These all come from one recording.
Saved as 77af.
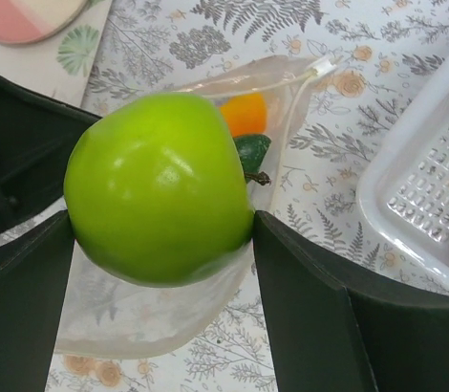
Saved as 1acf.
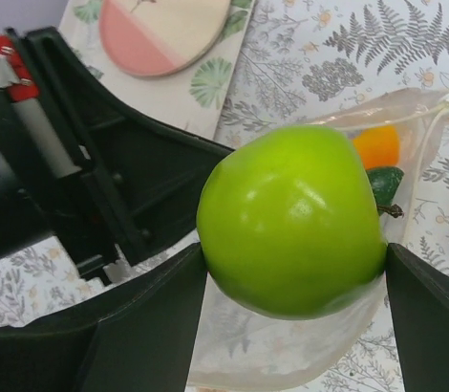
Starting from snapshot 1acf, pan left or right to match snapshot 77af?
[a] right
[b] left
a
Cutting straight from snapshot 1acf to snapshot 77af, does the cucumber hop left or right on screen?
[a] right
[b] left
b
